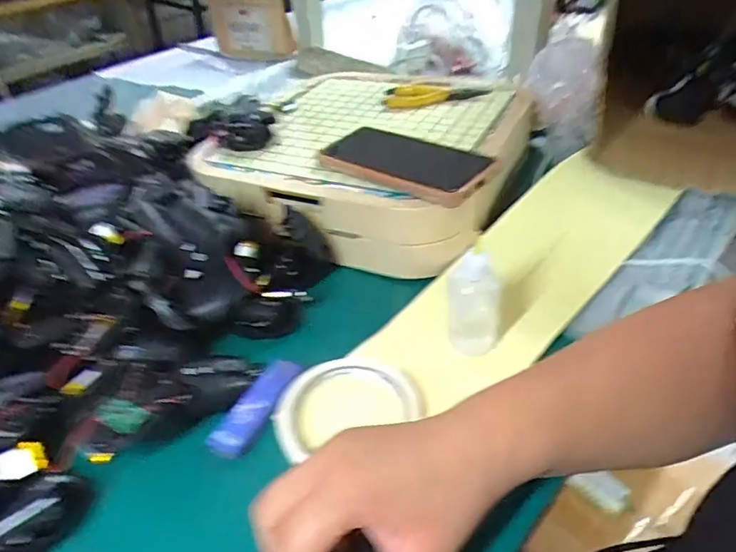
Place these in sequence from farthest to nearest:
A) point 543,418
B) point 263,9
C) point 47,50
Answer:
1. point 47,50
2. point 263,9
3. point 543,418

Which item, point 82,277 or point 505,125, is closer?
point 82,277

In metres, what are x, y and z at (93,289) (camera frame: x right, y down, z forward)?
(-0.210, 0.011, 0.394)

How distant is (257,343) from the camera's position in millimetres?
417

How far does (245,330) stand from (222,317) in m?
0.02

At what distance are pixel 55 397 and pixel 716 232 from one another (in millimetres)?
557

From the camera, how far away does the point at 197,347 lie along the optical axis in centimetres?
39.0

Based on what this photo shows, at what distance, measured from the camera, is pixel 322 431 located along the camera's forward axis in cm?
41.7

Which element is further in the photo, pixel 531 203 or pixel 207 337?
pixel 531 203

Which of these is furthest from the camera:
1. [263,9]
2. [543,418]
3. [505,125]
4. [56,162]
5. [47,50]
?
[47,50]

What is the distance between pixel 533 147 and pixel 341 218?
1.056ft

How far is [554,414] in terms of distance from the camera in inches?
10.75

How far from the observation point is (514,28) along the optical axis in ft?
2.46

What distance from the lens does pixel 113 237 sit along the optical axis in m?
0.43

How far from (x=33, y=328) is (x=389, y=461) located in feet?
0.95

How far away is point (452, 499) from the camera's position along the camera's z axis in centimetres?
24.6

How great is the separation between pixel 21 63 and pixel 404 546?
73.53 inches

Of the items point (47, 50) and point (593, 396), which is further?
point (47, 50)

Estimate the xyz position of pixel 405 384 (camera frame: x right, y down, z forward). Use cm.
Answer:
(2.7, 7.9, 37.5)

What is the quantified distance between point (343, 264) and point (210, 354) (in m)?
0.15

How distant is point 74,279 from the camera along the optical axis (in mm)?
394

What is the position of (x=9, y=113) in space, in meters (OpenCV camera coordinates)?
(-0.538, -0.243, 0.775)

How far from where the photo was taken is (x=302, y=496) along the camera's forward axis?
0.812 ft
